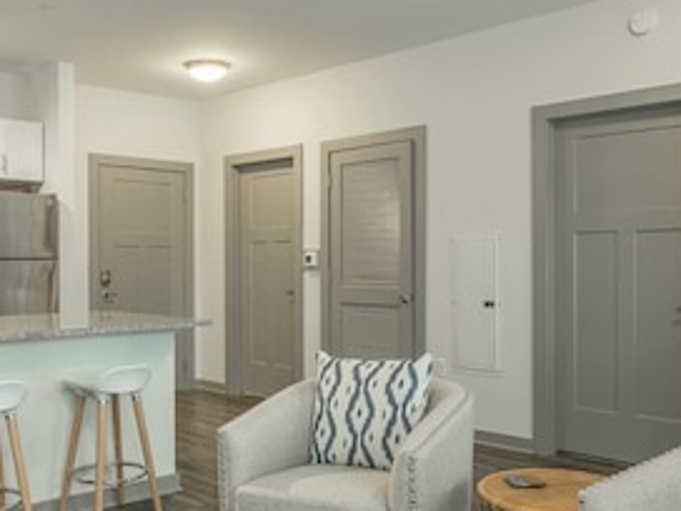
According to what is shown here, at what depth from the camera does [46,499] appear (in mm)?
3584

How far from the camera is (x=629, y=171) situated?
4788 mm

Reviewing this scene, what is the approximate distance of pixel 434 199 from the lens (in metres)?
5.55

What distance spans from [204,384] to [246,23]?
3515mm

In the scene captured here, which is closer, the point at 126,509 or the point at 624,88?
the point at 126,509

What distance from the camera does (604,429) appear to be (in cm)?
484

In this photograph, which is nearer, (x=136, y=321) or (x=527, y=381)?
(x=136, y=321)

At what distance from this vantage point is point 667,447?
15.1ft

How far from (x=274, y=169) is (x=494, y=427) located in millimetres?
2836

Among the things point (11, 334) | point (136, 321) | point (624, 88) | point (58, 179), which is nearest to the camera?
point (11, 334)

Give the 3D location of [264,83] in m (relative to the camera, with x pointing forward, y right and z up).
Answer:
(6.69, -0.65, 1.43)

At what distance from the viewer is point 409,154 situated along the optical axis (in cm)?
568

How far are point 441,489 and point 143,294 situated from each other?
486 centimetres

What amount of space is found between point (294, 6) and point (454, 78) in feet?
4.27

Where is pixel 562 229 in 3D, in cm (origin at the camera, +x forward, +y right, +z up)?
(502, 133, 16)

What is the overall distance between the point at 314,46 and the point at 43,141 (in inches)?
84.6

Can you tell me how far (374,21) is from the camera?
504cm

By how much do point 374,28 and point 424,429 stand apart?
11.0 feet

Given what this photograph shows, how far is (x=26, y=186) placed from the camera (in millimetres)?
5941

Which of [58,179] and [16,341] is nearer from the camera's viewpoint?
[16,341]

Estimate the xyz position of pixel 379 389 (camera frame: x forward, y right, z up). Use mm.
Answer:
(2871, 131, -479)

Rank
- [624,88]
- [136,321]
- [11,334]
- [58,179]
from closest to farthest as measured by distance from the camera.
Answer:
[11,334], [136,321], [624,88], [58,179]

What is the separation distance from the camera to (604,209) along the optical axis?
16.0ft
